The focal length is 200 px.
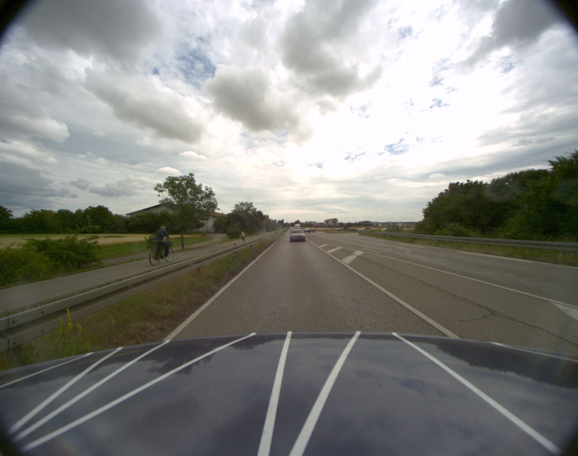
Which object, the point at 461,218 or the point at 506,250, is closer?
the point at 506,250

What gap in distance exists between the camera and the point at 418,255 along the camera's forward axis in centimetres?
1103

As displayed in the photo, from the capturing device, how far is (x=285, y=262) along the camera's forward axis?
31.8ft

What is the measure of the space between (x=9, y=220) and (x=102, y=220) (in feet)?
88.3

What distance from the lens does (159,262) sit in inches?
379

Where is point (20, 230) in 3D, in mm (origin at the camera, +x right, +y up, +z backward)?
(-70372, -111, -52968)

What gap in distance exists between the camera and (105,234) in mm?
45521

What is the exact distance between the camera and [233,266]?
819 cm

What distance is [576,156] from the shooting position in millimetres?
12656

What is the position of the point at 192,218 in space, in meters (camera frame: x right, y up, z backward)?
(-8.08, 0.98, -16.82)

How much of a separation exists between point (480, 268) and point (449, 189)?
3751 cm

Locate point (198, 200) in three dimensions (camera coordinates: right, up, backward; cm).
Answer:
(-785, 251, -1738)

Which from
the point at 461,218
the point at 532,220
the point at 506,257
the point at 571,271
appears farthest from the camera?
the point at 461,218

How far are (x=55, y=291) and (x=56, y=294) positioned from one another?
474 mm

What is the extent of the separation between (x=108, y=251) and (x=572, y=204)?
35.4 meters

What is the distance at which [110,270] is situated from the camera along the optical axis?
920 cm

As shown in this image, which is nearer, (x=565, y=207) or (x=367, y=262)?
(x=367, y=262)

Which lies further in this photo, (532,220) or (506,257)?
(532,220)

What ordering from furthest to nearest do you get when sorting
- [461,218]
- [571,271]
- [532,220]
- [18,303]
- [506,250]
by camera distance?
1. [461,218]
2. [532,220]
3. [506,250]
4. [571,271]
5. [18,303]

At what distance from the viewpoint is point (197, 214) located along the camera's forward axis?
1691 cm

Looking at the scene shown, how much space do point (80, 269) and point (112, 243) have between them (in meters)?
19.2

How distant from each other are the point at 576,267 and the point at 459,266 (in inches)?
127

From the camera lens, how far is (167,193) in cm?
1659
